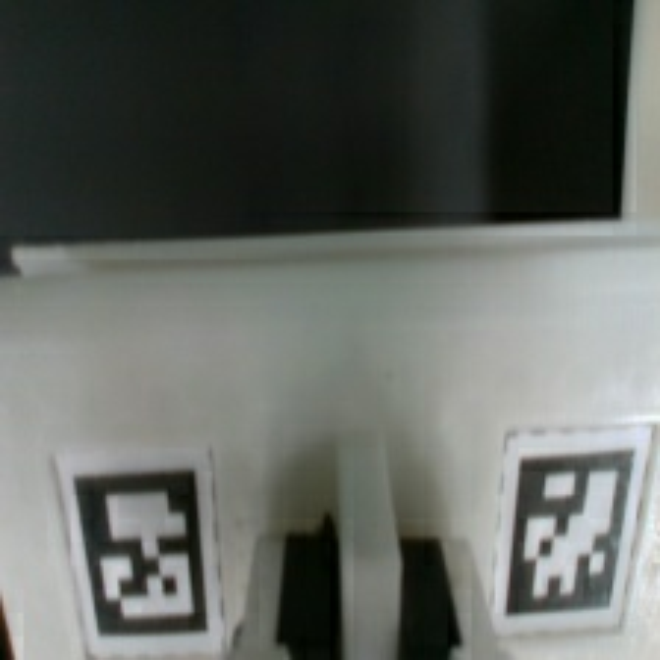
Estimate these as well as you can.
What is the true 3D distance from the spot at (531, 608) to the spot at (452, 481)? 23 mm
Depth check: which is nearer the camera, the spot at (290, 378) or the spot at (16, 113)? the spot at (290, 378)
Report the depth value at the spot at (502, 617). 91 mm
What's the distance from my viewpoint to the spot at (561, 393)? 81 mm
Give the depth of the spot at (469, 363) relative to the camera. 80 mm
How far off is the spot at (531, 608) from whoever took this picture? 91 mm
